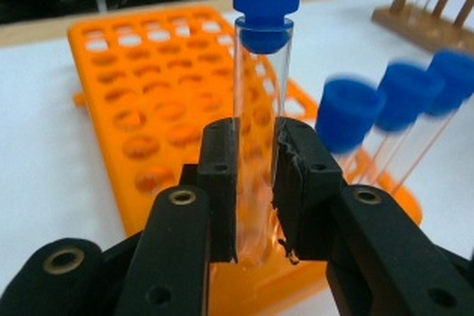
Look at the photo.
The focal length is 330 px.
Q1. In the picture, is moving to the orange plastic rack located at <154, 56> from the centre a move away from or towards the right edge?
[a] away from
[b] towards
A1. [a] away from

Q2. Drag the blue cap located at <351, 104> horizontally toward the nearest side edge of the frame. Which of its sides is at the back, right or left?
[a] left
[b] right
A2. [a] left

